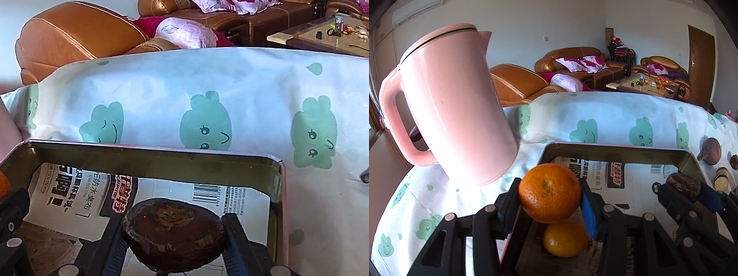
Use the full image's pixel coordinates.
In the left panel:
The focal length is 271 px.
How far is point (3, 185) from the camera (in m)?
0.141
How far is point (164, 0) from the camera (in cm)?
210.8
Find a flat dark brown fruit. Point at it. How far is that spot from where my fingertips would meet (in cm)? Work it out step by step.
Where the fingertips would meet: at (175, 224), depth ≈ 12.9 cm
Flat dark brown fruit: at (173, 239), depth ≈ 9.4 cm
Ahead = object depth - fingertip depth = 9.4 - 12.9 = -3.5 cm
Right of the fingertips ≈ -0.1 cm
Down from the fingertips ≈ -0.4 cm
Distance = √(ahead² + right² + down²) = √((-3.5)² + (-0.1)² + (-0.4)²) = 3.5 cm
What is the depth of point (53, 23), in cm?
100.8
